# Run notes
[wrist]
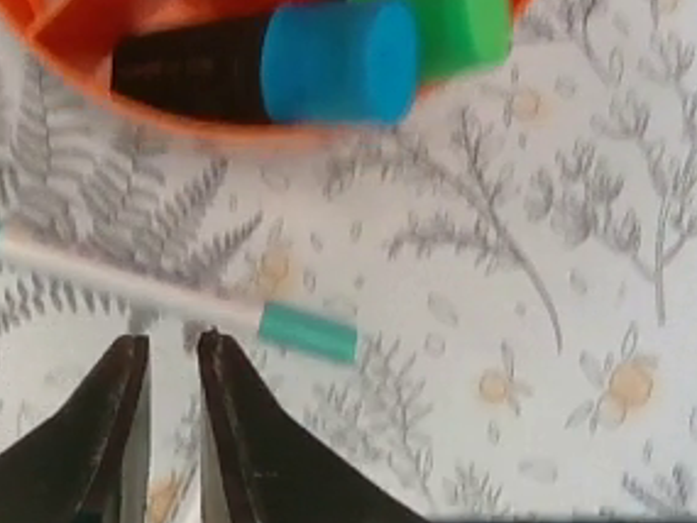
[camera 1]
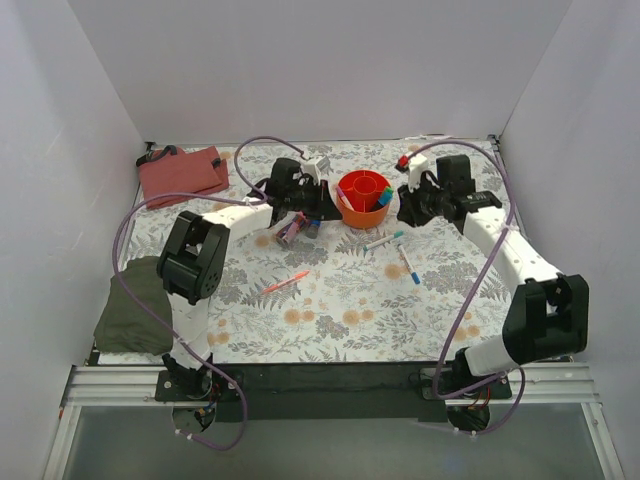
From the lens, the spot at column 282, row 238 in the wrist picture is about 12.1 inches away.
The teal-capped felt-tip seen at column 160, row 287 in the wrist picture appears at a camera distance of 11.5 inches.
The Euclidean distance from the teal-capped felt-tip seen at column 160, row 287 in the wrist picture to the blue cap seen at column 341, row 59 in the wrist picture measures 4.9 inches.
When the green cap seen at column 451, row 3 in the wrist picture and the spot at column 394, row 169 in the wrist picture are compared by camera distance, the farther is the spot at column 394, row 169 in the wrist picture.
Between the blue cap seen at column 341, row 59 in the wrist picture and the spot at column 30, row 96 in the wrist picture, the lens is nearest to the blue cap seen at column 341, row 59 in the wrist picture.
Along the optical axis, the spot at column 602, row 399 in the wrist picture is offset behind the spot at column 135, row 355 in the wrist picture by 7.5 inches.
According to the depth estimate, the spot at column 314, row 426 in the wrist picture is 12.2 inches from the camera.
